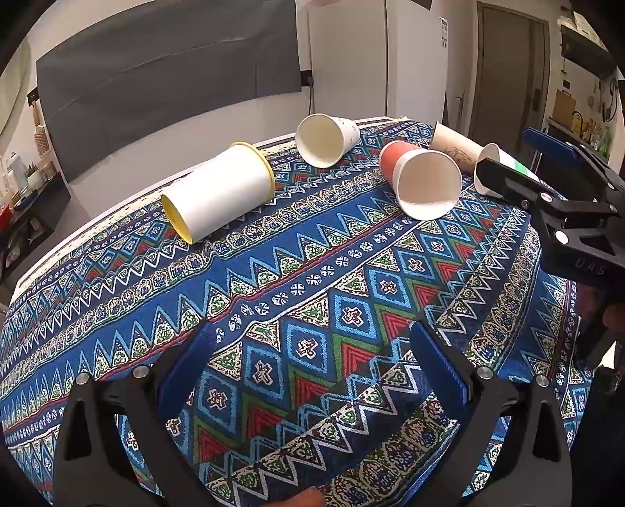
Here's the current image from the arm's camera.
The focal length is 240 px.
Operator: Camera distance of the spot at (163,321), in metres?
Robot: Roughly 0.152 m.
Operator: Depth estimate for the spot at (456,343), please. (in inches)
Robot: Roughly 5.1 in.
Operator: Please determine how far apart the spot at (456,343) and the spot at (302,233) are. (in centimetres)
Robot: Roughly 15.4 cm.
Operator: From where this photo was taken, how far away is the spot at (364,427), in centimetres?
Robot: Roughly 10.1 cm.
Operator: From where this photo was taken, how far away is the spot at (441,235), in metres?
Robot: Roughly 0.205 m.
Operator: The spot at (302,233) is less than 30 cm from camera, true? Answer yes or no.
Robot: Yes.
